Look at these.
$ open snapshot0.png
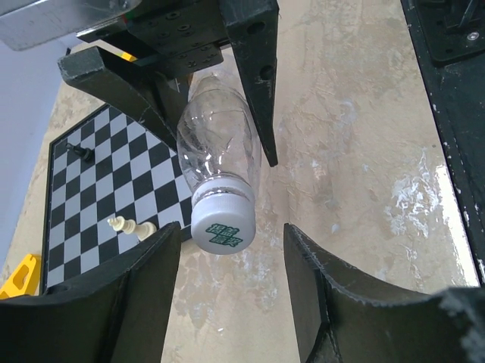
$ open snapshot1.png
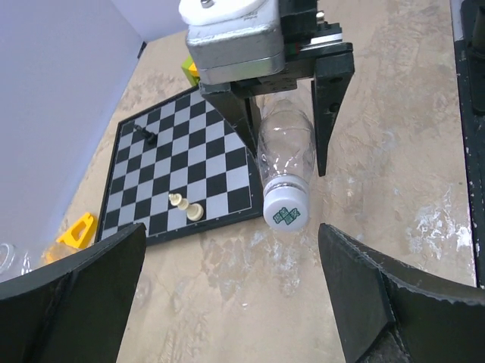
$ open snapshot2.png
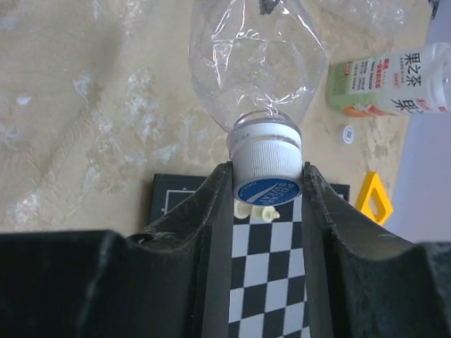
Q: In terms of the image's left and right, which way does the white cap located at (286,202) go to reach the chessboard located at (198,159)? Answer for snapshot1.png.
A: left
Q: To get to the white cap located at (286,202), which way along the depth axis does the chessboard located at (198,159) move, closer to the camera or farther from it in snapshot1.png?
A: closer
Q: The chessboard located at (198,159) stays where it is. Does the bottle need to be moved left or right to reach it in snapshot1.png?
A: left
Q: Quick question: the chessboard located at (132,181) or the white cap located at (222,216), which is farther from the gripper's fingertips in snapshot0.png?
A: chessboard
